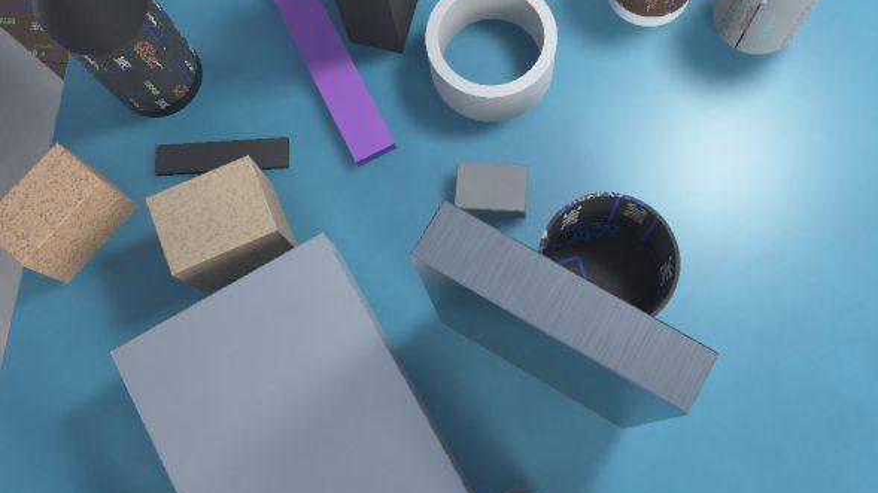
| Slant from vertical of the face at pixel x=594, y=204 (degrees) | 1 |
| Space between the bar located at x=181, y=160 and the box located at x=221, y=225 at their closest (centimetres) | 1 |
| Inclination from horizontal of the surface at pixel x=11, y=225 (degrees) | 0 |
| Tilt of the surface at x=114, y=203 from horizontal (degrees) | 90 |
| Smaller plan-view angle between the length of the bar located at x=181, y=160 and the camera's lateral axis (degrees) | 3 |
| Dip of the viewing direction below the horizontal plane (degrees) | 77 |
